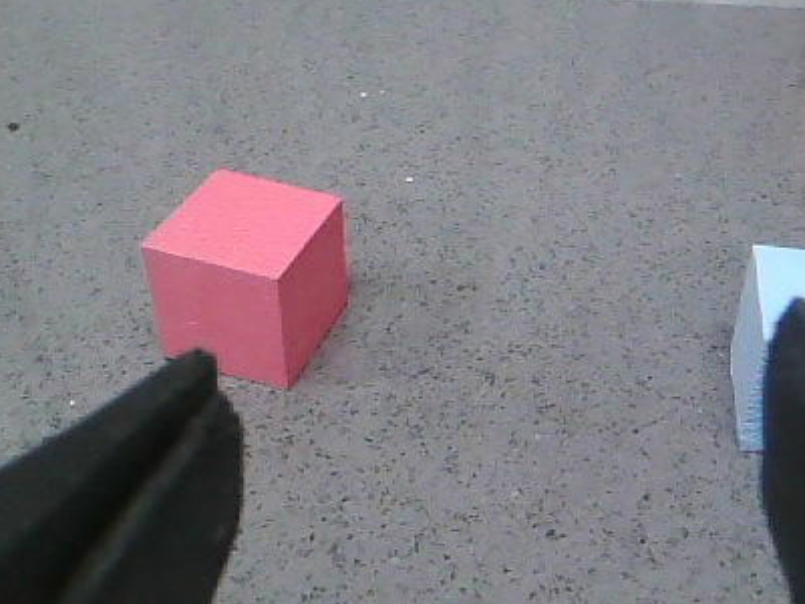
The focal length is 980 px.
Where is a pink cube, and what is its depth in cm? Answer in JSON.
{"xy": [248, 272], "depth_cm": 38.2}
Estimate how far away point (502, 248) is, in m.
0.50
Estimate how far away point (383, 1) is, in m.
0.75
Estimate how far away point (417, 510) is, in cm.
36.9
